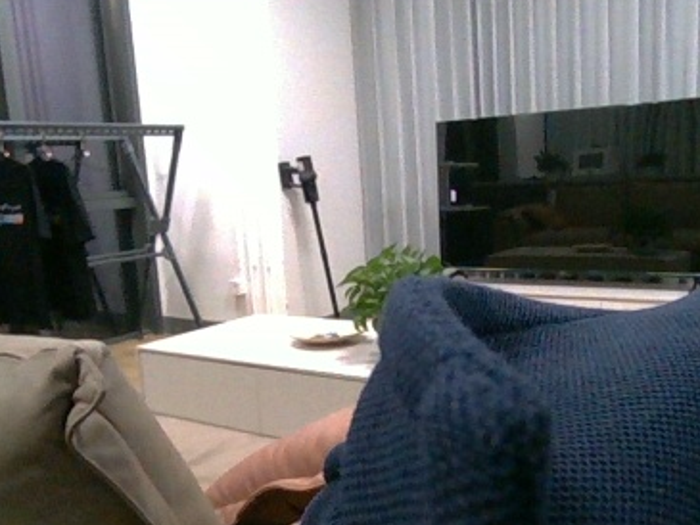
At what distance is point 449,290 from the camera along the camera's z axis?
0.316 ft

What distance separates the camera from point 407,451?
6.7 centimetres

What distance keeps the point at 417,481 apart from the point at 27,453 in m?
0.575

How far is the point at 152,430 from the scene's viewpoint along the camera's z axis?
604 mm

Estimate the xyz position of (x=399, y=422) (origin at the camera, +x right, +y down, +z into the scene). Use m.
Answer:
(0.005, 0.015, 0.070)

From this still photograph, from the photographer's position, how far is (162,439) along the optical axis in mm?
613

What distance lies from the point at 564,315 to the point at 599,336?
10mm

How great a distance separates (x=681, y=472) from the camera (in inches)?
2.80

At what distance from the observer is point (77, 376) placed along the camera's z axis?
569mm

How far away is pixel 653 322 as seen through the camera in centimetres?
10.0

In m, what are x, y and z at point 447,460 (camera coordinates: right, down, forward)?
(0.008, 0.016, 0.059)

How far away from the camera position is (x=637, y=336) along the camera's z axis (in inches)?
3.72

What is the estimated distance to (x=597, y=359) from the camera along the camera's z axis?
0.088 metres

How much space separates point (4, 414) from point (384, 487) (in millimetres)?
587

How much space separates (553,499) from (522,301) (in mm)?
43

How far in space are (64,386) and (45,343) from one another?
69 mm

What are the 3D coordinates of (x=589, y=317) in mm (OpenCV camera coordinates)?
(33, 8, 105)

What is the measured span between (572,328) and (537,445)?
0.046 meters
